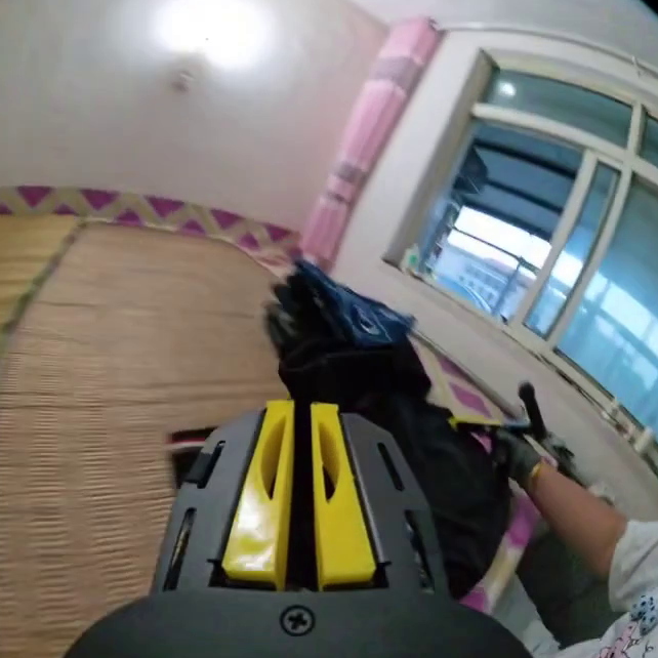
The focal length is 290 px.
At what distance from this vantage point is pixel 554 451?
0.85 m

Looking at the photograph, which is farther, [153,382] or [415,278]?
[415,278]

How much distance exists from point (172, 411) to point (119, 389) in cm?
9.5

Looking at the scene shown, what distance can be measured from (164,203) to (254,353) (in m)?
1.42

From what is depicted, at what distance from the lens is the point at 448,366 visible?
4.064 ft

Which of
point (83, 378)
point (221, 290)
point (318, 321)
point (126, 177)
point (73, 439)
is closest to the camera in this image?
point (73, 439)

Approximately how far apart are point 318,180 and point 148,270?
146.0 centimetres

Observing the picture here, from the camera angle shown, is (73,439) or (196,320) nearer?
(73,439)

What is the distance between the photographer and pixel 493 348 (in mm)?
1193

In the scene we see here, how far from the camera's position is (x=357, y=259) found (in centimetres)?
182.6

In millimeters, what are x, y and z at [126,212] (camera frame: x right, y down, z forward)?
(-1113, -732, 1359)

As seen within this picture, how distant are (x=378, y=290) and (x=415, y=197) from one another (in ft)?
1.95

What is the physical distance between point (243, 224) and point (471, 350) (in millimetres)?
1552

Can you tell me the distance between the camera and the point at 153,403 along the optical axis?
36.5 cm

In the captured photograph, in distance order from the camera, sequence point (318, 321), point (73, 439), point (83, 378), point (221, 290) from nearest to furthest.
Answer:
point (73, 439) → point (83, 378) → point (318, 321) → point (221, 290)

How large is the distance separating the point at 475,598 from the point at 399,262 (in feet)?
5.38

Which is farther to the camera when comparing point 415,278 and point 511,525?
point 415,278

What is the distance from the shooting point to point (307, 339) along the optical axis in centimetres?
60.0

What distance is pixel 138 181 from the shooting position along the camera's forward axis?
134.1 cm

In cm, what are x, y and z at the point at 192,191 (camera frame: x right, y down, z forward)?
(-78.5, -86.5, 154.5)

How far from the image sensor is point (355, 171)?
1.75 m

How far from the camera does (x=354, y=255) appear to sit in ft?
6.05

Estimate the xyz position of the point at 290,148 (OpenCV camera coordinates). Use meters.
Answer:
(-0.223, -1.192, 1.716)
